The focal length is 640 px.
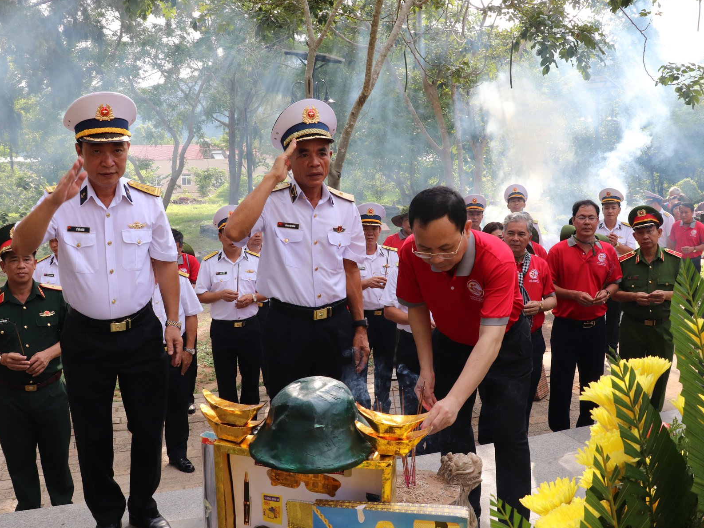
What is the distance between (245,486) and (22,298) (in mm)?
3290

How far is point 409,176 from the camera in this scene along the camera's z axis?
2303cm

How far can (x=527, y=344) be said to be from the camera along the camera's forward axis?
3.29 meters

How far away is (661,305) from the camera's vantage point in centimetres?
528

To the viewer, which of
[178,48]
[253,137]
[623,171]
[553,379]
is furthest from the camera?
[623,171]

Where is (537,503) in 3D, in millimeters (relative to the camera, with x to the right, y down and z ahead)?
(254, 327, 870)

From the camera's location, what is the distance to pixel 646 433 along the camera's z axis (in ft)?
2.49

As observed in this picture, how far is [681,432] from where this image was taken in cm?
94

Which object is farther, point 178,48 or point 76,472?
point 178,48

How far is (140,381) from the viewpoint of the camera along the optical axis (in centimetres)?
322

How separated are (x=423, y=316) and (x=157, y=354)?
1367 mm

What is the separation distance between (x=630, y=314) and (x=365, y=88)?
10.3 feet

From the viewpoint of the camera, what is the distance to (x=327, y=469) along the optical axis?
126cm

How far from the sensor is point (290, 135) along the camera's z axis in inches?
141

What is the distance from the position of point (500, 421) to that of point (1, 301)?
3223 mm

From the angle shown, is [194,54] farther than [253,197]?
Yes

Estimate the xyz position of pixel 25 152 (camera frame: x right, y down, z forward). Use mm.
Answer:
(-8697, -2960, 17185)

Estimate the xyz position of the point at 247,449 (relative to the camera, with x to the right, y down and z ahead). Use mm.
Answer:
(-243, 432, 1501)

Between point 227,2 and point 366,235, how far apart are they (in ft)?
38.1

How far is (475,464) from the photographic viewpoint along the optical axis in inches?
121

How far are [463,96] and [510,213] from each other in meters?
11.0

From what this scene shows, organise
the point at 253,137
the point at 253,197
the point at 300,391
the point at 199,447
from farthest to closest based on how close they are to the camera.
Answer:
the point at 253,137 → the point at 199,447 → the point at 253,197 → the point at 300,391

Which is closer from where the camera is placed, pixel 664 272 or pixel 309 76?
pixel 664 272
